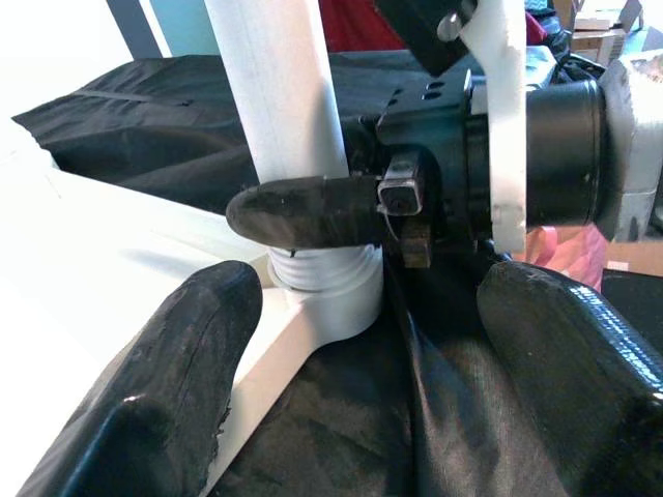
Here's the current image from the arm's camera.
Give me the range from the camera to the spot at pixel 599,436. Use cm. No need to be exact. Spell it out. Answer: Six centimetres
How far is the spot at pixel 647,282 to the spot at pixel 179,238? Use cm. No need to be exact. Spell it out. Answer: One hundred one centimetres
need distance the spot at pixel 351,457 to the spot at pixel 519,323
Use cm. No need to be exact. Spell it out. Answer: Nine centimetres
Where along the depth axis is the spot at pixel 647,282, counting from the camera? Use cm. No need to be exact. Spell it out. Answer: Eighty-eight centimetres
